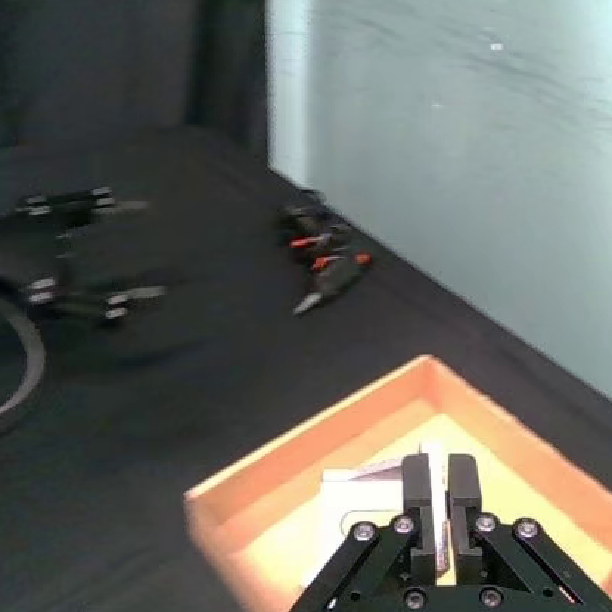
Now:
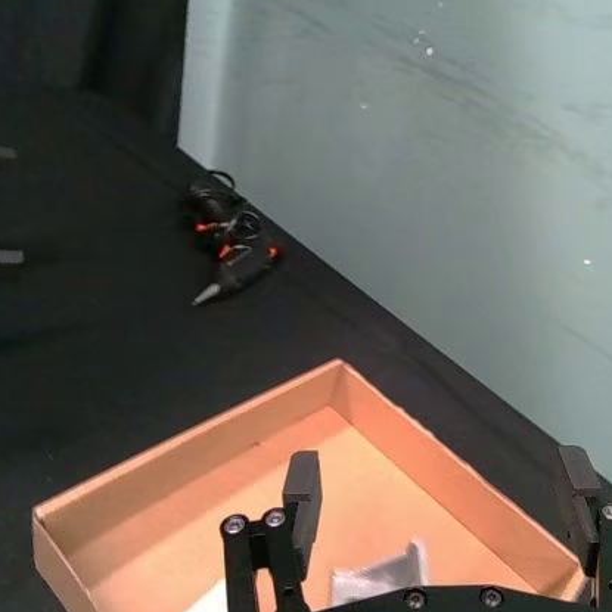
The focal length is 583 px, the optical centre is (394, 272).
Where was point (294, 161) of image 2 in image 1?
[377, 164]
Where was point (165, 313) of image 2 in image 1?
[274, 323]
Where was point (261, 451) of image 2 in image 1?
[364, 440]
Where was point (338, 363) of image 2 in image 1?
[425, 358]
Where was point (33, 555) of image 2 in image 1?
[188, 528]
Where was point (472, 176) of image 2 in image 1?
[548, 163]
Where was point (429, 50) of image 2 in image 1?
[496, 46]
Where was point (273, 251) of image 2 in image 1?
[362, 258]
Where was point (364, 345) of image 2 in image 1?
[451, 339]
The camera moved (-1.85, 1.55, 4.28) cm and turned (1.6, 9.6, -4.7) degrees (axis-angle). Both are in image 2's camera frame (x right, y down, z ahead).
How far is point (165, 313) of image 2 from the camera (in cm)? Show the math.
In image 1: (274, 323)
Lens distortion: small
Without the rotation = (274, 323) rotated by (-1.6, -9.6, 4.7) degrees = (162, 328)
Parallax in y = 328 − 313 = 15 px
Pixels from centre = 328 − 272 = 56 px
Depth = (focal length × move down − pixels from centre × move ahead) ÷ parallax = (583 × 1.55 − 56 × 4.28) ÷ 15 = (903.65 − 239.68) ÷ 15 = 663.97 ÷ 15 = 44.3 cm
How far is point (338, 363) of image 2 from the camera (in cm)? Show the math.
In image 1: (425, 358)
Lens distortion: small
Without the rotation = (425, 358) rotated by (-1.6, -9.6, 4.7) degrees = (319, 374)
Parallax in x = 319 − 338 = -19 px
Pixels from centre = 319 − 394 = -75 px
Depth = (focal length × move right − pixels from centre × move ahead) ÷ parallax = (583 × (-1.85) − (-75) × 4.28) ÷ (-19) = (-1078.55 − (-321)) ÷ (-19) = -757.55 ÷ (-19) = 39.9 cm
